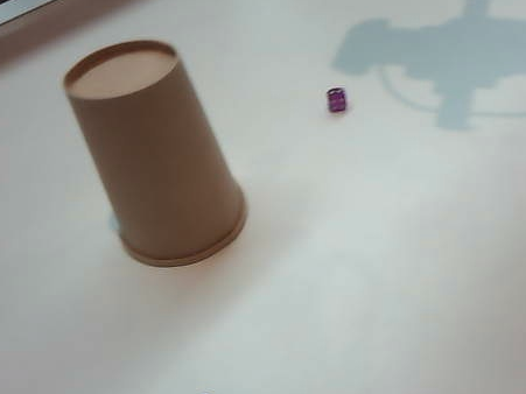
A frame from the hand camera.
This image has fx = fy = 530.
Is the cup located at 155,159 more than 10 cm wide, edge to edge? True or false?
False
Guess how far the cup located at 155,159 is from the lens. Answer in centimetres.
Around 24 cm.
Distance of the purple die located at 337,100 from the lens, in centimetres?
The purple die located at 337,100 sits about 35 cm away.
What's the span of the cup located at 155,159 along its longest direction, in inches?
around 4 in
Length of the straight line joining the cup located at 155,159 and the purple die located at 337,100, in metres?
Somewhere around 0.15 m.
